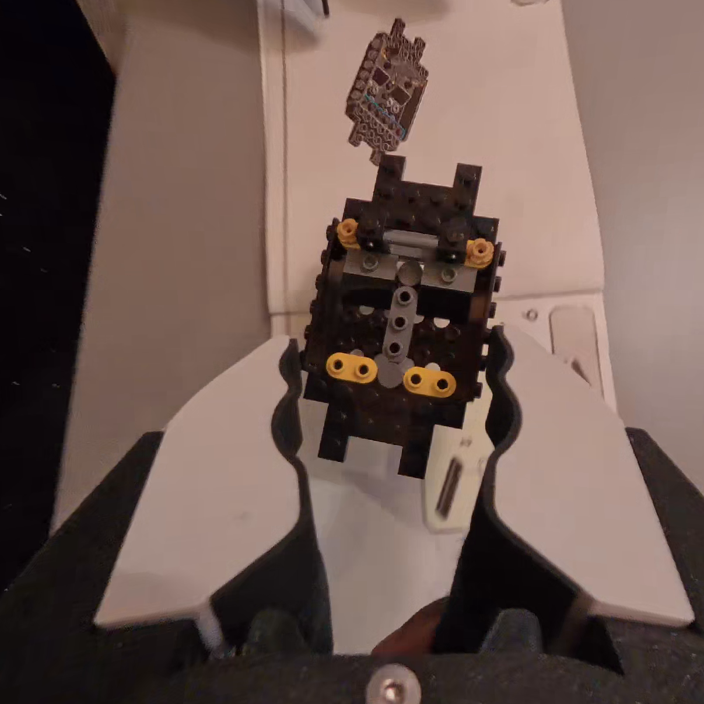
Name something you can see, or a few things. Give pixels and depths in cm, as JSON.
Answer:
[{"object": "black lego model", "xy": [402, 332], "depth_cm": 14.1}, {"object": "open instruction booklet", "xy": [539, 186], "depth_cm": 18.4}]

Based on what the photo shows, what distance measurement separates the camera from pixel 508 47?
0.198 metres

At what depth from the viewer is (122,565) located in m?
0.070

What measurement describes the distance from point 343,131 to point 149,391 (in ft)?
0.430

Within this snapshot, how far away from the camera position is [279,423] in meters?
0.097

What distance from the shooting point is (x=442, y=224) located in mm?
143

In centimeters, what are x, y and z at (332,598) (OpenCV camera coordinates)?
(-0.6, 8.9, 16.7)

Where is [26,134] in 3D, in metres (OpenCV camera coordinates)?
(-0.136, -0.092, 0.222)

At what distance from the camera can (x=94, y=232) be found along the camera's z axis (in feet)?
0.720

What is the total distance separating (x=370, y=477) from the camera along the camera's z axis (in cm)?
17.2

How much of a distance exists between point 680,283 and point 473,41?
0.133 meters

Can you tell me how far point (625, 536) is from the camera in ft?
0.214

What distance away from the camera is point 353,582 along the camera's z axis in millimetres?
167
